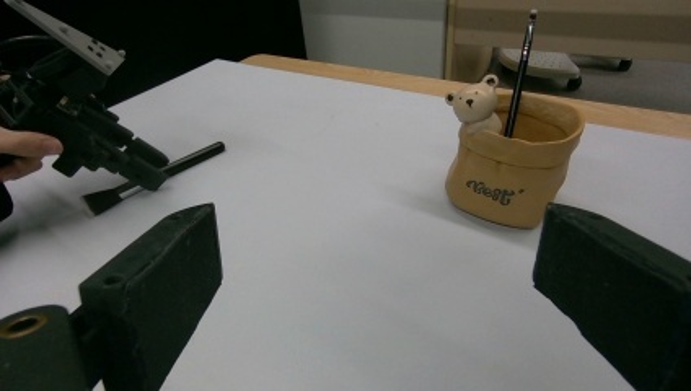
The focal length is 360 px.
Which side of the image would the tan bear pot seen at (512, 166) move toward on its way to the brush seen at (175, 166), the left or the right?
left
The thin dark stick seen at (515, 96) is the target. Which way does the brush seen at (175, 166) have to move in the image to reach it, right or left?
right
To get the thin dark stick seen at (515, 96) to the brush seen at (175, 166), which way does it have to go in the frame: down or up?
down
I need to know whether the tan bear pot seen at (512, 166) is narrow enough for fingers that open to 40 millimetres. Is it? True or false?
false
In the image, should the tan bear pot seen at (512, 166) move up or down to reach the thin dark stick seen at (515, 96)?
up
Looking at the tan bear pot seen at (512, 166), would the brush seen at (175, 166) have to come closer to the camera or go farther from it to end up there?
closer
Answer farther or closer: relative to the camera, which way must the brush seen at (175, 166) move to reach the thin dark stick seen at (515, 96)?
closer
